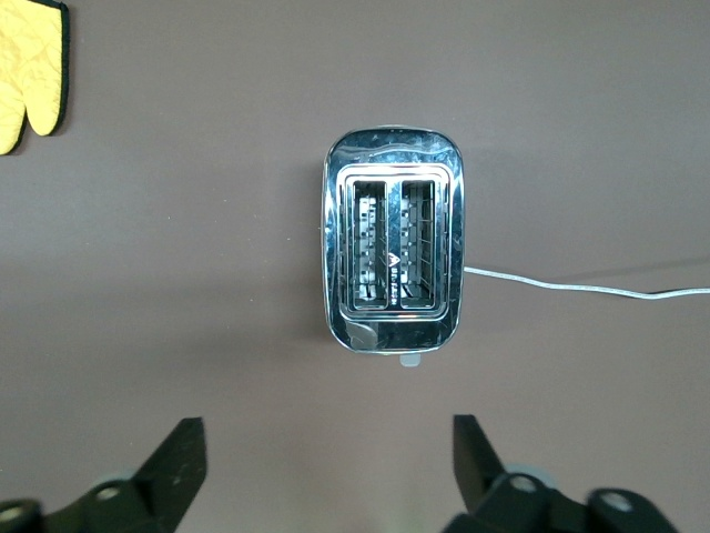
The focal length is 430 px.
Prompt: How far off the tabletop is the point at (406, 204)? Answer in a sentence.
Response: Relative to the tabletop, the height of the point at (406, 204) is 165 mm.

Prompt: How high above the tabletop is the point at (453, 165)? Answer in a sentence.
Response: Relative to the tabletop, the height of the point at (453, 165) is 182 mm.

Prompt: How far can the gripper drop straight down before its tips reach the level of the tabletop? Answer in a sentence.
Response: To bring its tips level with the tabletop, the hand must descend 490 mm.

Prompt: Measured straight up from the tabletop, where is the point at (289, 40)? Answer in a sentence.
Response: Measured up from the tabletop, the point at (289, 40) is at 0 mm.

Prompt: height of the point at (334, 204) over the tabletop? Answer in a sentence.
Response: Measured up from the tabletop, the point at (334, 204) is at 178 mm.

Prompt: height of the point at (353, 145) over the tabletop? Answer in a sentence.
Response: Measured up from the tabletop, the point at (353, 145) is at 182 mm.

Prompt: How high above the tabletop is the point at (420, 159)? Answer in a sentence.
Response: Relative to the tabletop, the height of the point at (420, 159) is 184 mm.

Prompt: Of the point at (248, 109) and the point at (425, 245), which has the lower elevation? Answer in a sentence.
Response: Of the point at (248, 109) and the point at (425, 245), the point at (248, 109) is lower.

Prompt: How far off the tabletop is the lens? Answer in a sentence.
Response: The camera is 646 mm above the tabletop.

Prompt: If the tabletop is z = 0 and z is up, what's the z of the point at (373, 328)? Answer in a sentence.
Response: The point at (373, 328) is 180 mm above the tabletop.

